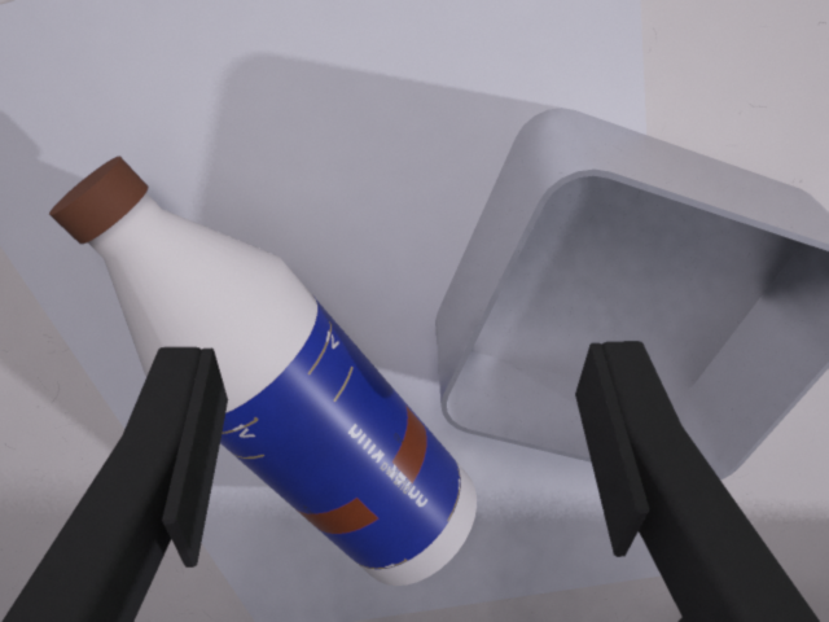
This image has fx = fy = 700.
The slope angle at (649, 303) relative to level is 0°.
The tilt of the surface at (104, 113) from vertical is 90°.
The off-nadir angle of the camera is 36°.
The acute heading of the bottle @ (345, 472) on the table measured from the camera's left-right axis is 58°.
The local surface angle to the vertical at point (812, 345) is 0°.
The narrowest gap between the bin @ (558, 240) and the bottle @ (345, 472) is 2.2 cm.
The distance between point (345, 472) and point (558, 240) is 12.6 cm.
